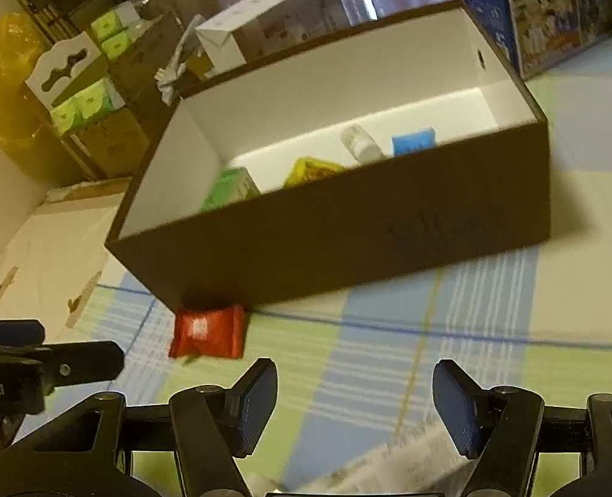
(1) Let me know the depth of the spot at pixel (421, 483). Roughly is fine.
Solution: roughly 219 mm
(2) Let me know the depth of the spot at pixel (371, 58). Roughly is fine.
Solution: roughly 464 mm
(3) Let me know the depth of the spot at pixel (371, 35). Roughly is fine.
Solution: roughly 443 mm
